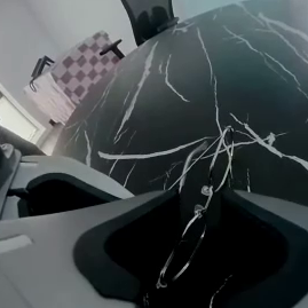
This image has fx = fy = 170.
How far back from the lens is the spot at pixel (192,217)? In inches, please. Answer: 6.2 in
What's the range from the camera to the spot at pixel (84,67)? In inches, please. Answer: 50.5 in
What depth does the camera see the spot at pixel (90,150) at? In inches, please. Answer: 12.5 in
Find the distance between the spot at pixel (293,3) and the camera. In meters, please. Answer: 0.228 m
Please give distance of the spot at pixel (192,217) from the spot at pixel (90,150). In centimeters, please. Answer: 22.3 cm
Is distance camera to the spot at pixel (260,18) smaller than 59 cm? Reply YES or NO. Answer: YES
